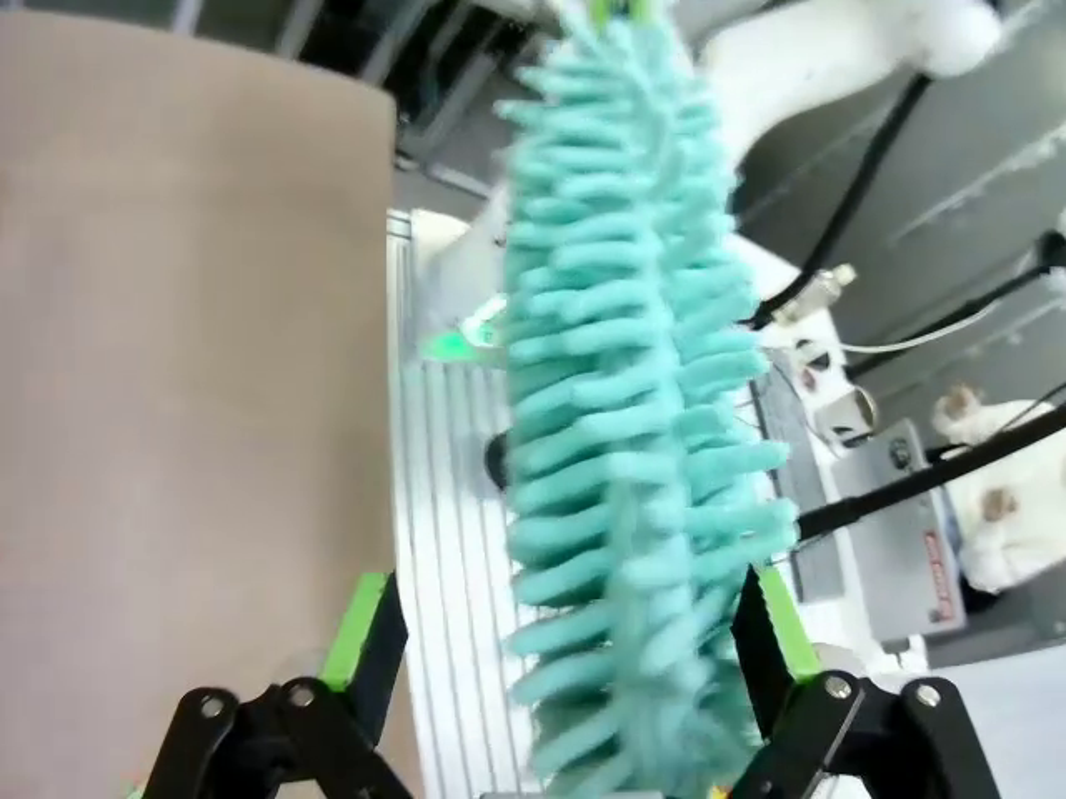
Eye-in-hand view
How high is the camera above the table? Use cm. 44.5
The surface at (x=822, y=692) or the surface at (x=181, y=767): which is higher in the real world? surface at (x=822, y=692)
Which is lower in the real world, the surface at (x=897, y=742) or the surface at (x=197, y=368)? surface at (x=197, y=368)
